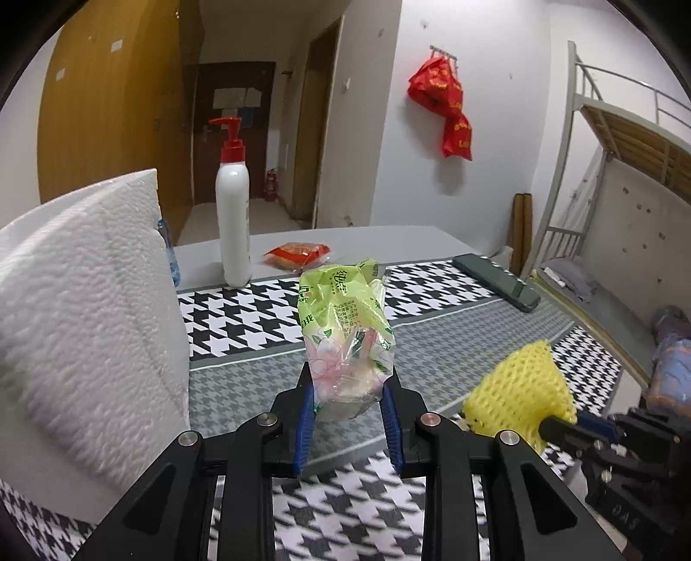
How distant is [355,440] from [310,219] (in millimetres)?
2777

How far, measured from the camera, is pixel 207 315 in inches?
10.10

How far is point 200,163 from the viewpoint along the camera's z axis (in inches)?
111.35

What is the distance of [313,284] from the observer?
0.13 metres

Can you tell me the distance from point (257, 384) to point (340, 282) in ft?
0.41

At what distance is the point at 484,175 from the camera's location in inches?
59.67

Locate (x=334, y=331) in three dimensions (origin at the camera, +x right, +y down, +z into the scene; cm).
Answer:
(-0.6, 1.3, 11.3)

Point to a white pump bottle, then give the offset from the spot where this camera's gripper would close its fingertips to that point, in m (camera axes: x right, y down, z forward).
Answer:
[233, 216], offset (-0.122, -0.125, 0.126)

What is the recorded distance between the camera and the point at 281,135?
294.2 centimetres

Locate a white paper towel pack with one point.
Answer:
[82, 328]

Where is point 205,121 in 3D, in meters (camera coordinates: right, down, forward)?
(-1.852, -2.342, 2.519)

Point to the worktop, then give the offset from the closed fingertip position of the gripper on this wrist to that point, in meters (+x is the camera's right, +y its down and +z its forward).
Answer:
(242, 389), offset (-0.083, 0.036, 0.062)

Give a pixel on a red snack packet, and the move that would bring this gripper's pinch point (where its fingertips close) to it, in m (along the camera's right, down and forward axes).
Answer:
[298,255], offset (-0.065, -0.094, 0.216)

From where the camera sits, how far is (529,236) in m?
1.87

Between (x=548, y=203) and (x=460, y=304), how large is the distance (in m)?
1.19

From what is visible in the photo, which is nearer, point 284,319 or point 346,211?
point 284,319

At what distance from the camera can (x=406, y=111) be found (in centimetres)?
108.6

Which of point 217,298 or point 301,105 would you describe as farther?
point 301,105

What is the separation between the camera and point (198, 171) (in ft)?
9.43

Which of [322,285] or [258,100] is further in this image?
[258,100]

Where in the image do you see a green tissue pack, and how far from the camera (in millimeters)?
(346, 328), 114 millimeters

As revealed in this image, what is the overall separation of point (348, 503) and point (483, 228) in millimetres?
2075
